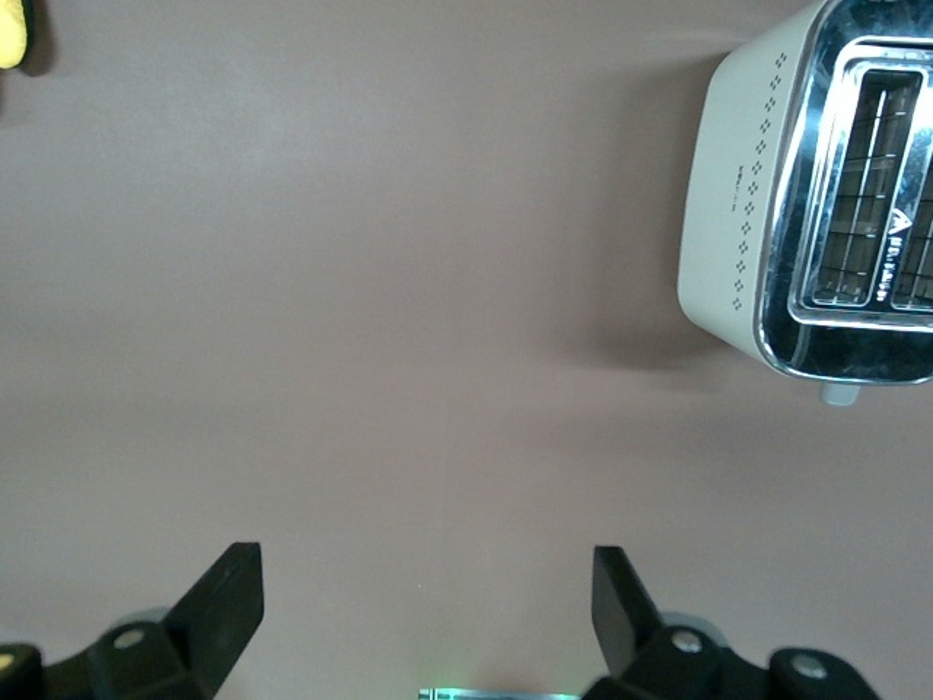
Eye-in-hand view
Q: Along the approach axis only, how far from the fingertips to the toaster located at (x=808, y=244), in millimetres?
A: 201
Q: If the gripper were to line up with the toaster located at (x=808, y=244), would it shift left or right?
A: right
